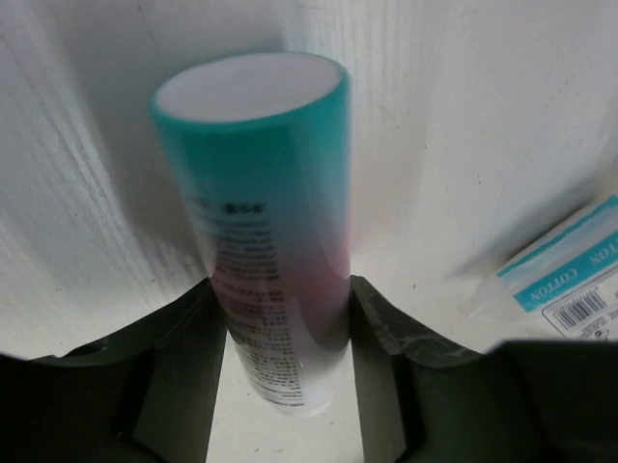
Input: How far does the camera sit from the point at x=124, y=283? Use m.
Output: 0.138m
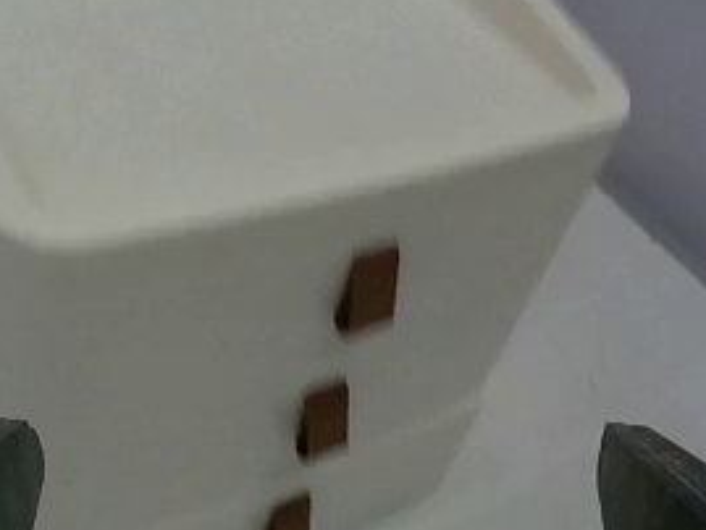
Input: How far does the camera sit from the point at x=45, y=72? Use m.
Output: 0.356m
